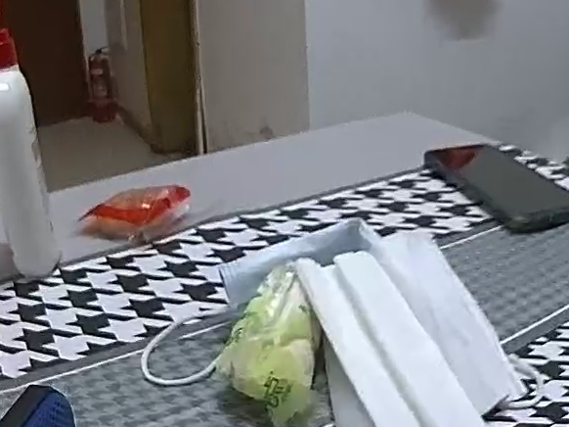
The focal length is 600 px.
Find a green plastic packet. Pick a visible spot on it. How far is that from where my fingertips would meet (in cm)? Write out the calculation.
Where the fingertips would meet: pixel (319, 369), depth ≈ 13.1 cm
Green plastic packet: pixel (269, 359), depth ≈ 26.7 cm
Forward = object depth − fingertip depth = 26.7 − 13.1 = 13.6 cm
Right of the fingertips ≈ -2.3 cm
Down from the fingertips ≈ 3.2 cm
Straight-line distance = √(forward² + right² + down²) = √(13.6² + (-2.3)² + 3.2²) = 14.2 cm
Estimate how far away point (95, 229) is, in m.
0.471
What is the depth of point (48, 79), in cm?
355.7
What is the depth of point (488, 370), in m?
0.282
